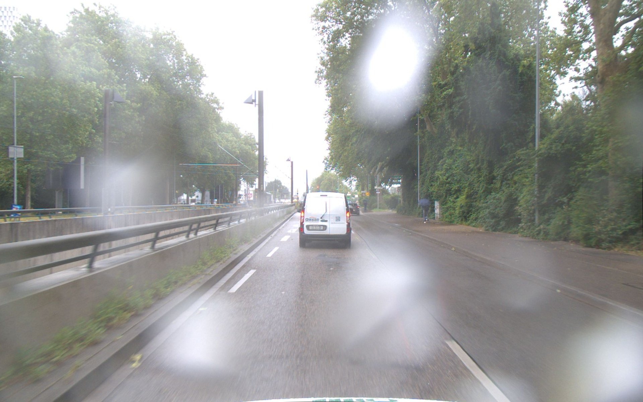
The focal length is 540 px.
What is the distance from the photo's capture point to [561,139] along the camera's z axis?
2059 centimetres

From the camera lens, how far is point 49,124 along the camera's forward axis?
45037 millimetres

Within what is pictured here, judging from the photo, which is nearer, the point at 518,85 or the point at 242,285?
the point at 242,285

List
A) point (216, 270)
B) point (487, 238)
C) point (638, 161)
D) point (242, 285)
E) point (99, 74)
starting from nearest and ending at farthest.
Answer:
point (242, 285)
point (216, 270)
point (638, 161)
point (487, 238)
point (99, 74)

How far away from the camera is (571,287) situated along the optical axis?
9.83 m

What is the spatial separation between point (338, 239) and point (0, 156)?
38053mm

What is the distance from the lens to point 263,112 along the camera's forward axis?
27.7m

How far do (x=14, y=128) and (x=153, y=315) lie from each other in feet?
142

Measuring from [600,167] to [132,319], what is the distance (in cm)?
1633

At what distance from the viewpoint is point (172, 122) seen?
236 ft

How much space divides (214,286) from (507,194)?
18942mm

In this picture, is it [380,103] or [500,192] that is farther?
[380,103]

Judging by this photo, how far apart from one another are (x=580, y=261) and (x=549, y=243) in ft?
17.4

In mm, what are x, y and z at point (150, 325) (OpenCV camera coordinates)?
(-1989, 1373, 6115)

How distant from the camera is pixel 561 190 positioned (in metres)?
20.8

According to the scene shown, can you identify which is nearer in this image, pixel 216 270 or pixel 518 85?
pixel 216 270

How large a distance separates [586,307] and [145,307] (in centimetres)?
650

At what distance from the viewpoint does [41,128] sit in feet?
146

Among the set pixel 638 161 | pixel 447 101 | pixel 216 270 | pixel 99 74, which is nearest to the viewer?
pixel 216 270

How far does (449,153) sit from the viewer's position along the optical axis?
41330 mm

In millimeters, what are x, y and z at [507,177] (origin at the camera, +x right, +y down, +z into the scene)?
(8947, -976, 26826)

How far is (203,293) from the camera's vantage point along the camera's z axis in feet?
28.5

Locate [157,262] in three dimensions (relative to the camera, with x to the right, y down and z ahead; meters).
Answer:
(-2.43, 0.89, 7.74)
